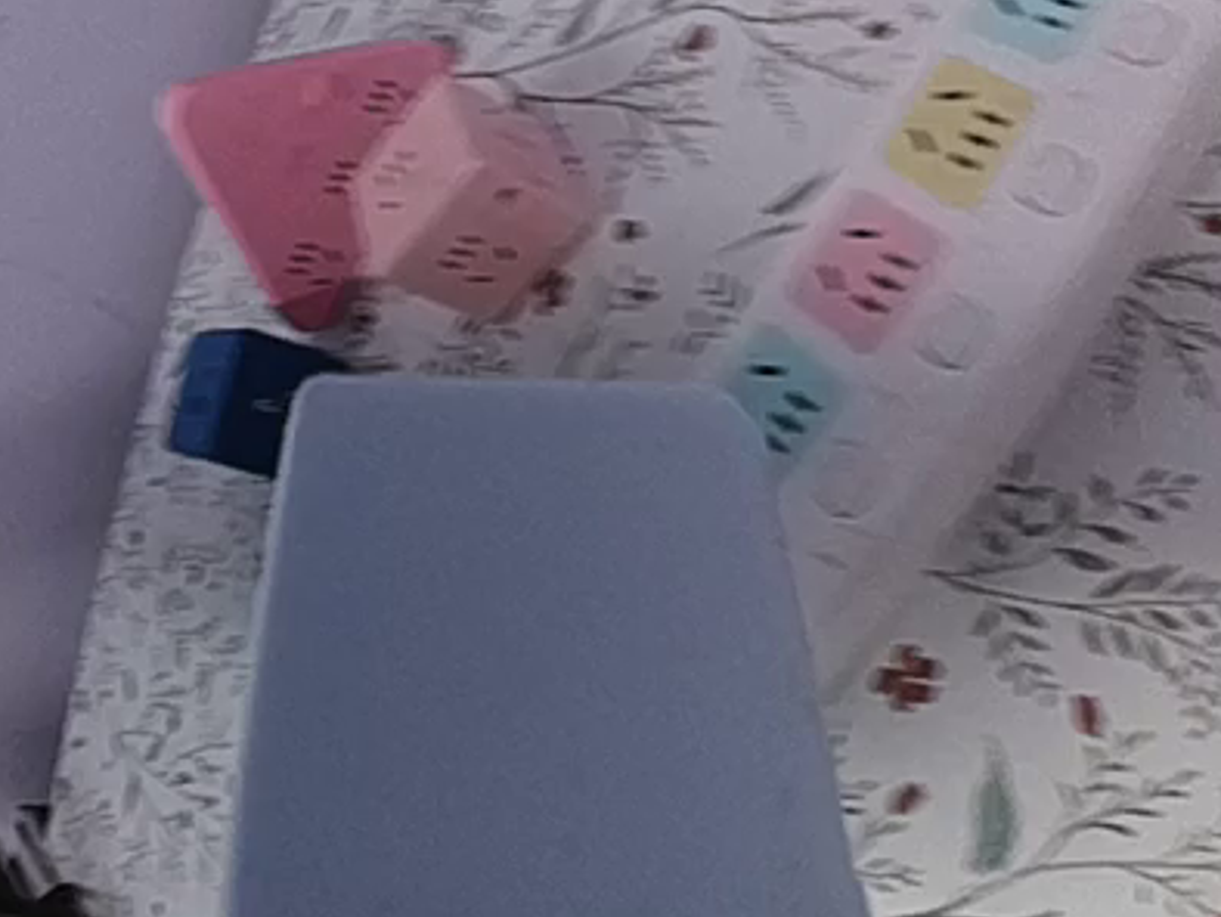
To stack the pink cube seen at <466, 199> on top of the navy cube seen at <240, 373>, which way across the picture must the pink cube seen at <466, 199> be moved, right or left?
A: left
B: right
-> A
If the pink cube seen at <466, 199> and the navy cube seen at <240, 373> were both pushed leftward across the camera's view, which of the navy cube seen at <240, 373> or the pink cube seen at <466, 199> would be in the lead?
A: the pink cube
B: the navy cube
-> B
